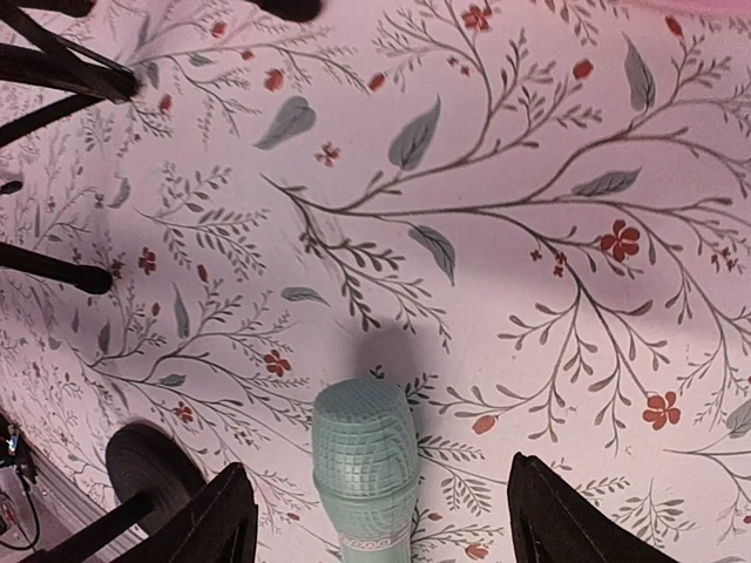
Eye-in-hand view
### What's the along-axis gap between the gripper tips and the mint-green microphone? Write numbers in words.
three centimetres

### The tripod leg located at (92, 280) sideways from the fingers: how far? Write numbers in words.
left by eighteen centimetres

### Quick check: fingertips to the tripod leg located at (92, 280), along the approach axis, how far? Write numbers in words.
thirteen centimetres

